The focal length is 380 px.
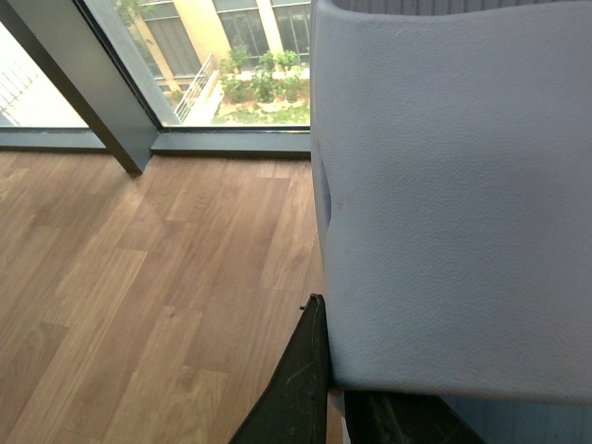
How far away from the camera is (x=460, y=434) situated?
0.183ft

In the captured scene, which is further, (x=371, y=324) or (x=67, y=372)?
(x=67, y=372)

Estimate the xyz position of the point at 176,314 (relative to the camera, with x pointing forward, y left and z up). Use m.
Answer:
(0.824, 0.262, -0.204)

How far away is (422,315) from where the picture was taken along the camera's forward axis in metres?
0.065

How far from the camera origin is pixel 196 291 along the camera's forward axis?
0.850 meters

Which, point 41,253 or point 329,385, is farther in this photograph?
point 41,253

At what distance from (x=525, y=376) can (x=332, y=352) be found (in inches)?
1.28

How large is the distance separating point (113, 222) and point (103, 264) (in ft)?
0.442

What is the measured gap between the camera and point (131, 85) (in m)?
1.126

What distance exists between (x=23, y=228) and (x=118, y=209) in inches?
12.52

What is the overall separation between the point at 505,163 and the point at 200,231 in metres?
0.931

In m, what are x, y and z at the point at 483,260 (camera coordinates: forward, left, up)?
(0.064, -0.032, -0.007)

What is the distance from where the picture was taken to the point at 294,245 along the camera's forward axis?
85.6 centimetres

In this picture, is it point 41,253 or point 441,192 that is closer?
point 441,192

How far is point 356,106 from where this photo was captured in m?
0.074

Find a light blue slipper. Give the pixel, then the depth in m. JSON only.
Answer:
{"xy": [457, 203], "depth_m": 0.066}

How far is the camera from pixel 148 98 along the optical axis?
117.1 cm

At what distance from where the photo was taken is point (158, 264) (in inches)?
36.33
